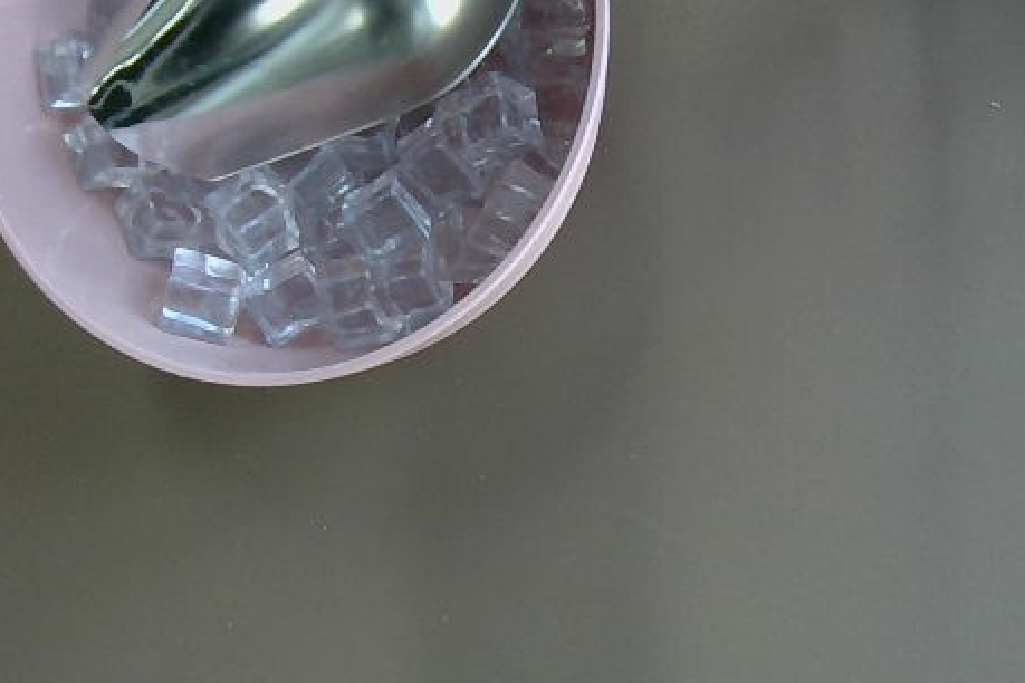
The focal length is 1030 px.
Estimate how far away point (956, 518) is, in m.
0.359
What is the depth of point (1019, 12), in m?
0.357
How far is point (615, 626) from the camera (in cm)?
37.6
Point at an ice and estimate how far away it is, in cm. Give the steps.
Pixel: (199, 295)
Edges: (193, 336), (212, 256)
Span in pixels = sqrt((212 - 193)^2 + (336 - 256)^2) = 82 px
True span ≈ 2.7 cm
Depth = focal length * true span / span in pixels = 1030 * 2.7 / 82 = 33.9 cm
